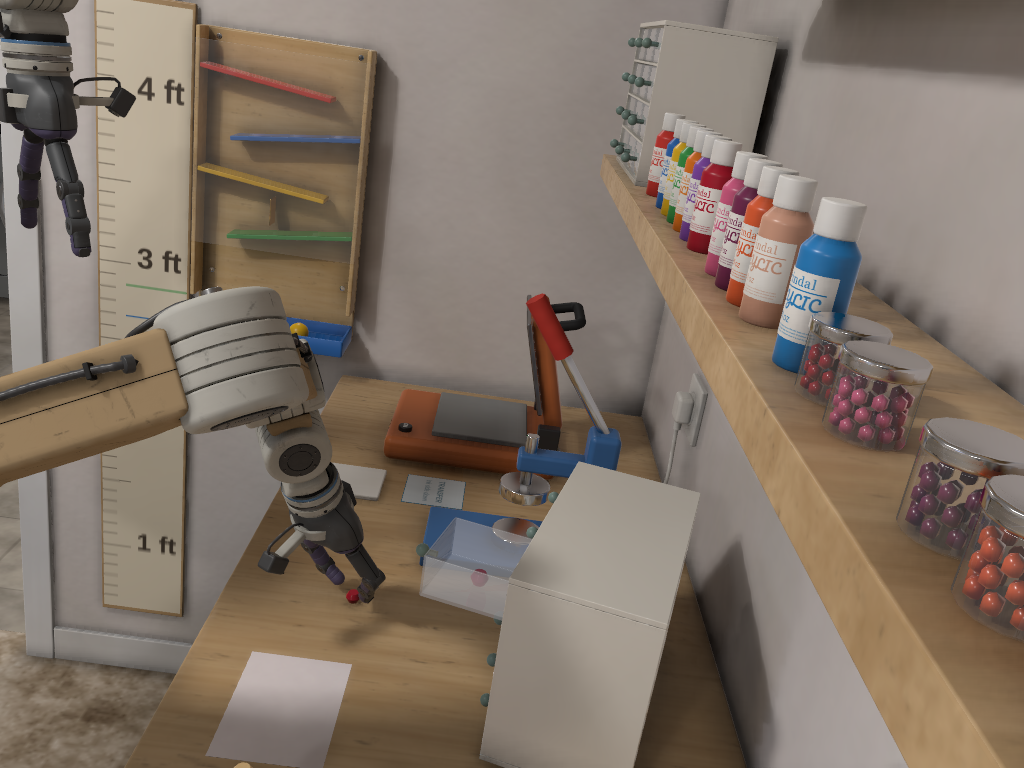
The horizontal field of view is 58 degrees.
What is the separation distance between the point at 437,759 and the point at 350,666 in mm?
154

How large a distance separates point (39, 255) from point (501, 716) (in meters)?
1.317

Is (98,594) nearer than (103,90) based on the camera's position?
No

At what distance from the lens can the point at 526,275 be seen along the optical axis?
1697 mm

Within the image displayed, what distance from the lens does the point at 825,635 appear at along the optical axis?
78.0 cm

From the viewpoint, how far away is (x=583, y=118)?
1.598 meters

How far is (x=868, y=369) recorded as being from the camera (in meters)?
0.423

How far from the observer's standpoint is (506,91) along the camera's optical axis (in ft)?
5.199

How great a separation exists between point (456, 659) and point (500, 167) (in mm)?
928

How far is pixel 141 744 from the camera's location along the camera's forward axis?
0.827 metres

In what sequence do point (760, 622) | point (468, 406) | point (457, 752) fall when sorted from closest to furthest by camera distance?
1. point (457, 752)
2. point (760, 622)
3. point (468, 406)

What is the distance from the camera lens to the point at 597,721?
0.817 m

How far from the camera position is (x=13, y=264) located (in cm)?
169.2

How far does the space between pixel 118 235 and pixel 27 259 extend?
18.0 centimetres

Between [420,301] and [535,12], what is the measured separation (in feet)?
1.778

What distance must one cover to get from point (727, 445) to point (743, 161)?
522 mm

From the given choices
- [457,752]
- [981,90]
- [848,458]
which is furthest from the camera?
[457,752]

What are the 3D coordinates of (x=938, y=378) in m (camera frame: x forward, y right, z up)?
(0.562, 0.260, 0.003)

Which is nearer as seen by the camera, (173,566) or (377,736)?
(377,736)

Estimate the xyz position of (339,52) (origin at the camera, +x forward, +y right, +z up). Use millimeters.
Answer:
(1558, -291, 560)

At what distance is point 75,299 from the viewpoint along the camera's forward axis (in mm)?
1728

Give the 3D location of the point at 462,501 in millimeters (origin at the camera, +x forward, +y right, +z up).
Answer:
(1337, -72, -170)

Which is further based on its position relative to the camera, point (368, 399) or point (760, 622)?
point (368, 399)
